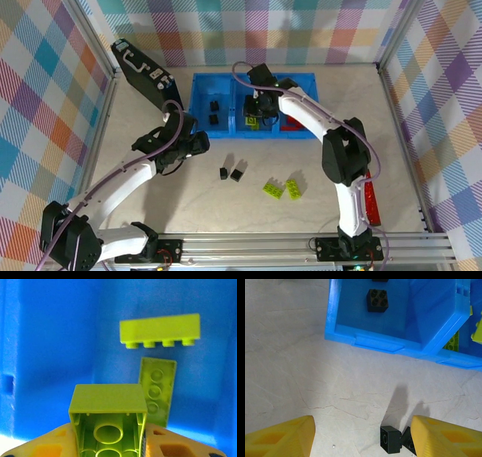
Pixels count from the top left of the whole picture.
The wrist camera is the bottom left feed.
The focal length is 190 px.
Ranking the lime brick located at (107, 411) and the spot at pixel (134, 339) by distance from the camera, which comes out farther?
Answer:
the spot at pixel (134, 339)
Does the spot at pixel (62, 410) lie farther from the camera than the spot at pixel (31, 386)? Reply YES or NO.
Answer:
YES
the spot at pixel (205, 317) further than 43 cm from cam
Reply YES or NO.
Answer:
NO
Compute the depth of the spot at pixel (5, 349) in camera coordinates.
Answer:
10.1 cm
